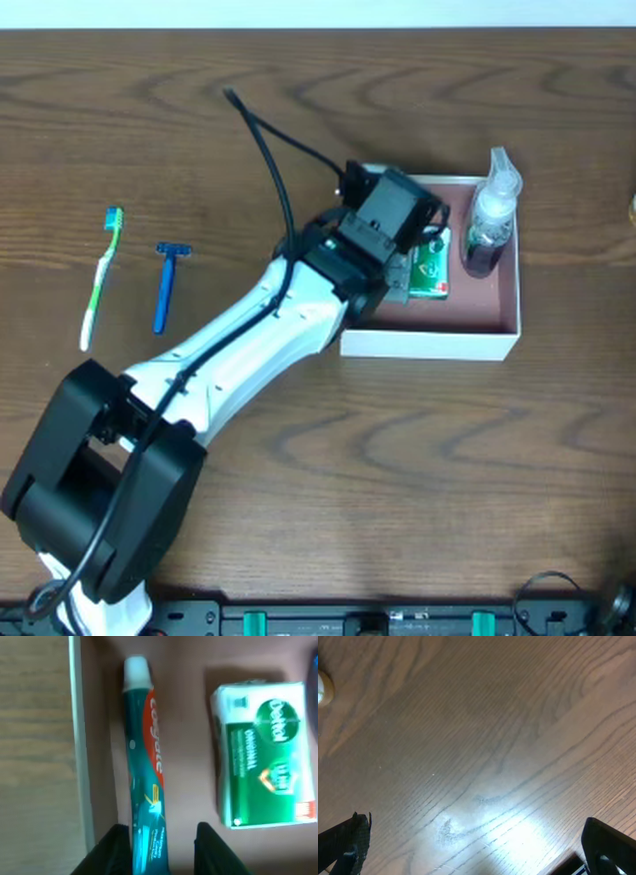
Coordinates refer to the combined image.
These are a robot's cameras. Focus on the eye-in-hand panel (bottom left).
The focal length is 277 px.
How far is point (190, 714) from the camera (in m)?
0.193
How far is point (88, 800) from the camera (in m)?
0.101
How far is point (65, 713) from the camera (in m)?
0.192
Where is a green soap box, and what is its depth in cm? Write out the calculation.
Position in the image: (268, 752)
Edge pixels: (255, 680), (268, 827)
Span in the image = √((268 − 255)² + (827 − 680)²) = 148 px
Actual span ≈ 8.8 cm
Depth = focal length × actual span ÷ span in the image = 277 × 8.8 ÷ 148 = 16.5 cm
